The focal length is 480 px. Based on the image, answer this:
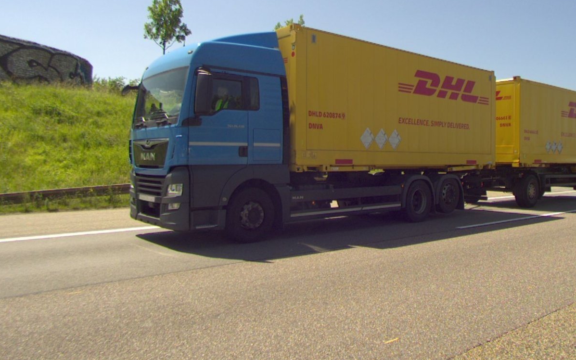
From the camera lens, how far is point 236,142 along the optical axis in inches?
325

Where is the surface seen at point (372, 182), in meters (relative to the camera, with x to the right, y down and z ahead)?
(2.07, 0.06, 11.59)

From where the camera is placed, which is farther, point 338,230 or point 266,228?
point 338,230

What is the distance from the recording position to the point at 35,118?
19.4 metres

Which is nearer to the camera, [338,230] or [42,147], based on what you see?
[338,230]

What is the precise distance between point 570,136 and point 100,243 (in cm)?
1568

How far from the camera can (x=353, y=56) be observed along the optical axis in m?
9.87

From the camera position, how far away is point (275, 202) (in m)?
9.23

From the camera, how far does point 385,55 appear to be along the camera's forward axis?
34.4 ft

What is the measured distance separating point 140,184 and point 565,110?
14571mm

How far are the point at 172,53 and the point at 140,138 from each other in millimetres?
1643

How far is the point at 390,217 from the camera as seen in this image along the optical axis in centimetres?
1209

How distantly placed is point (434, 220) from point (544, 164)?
20.7ft

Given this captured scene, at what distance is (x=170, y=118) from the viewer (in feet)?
26.6

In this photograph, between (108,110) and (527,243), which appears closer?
(527,243)

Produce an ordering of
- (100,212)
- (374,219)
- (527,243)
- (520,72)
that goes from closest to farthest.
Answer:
(527,243) → (374,219) → (100,212) → (520,72)

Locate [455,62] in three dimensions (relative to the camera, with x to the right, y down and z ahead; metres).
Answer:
(4.37, -2.94, 12.16)

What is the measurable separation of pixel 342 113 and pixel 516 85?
782cm

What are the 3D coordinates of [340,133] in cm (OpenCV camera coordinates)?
(108, -92, 974)

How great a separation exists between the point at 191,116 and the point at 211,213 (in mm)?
1626

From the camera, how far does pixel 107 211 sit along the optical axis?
45.0 feet

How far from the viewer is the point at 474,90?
12.8 meters

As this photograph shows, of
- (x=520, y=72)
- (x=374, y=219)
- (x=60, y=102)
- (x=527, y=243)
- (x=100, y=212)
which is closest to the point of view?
(x=527, y=243)
